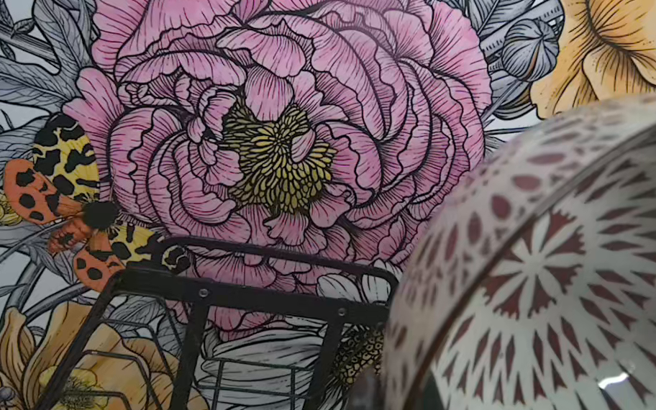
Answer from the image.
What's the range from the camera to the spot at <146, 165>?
roughly 16.3 in
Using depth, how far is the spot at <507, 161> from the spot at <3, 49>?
roughly 16.0 in
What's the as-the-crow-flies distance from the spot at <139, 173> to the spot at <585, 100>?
roughly 15.1 in
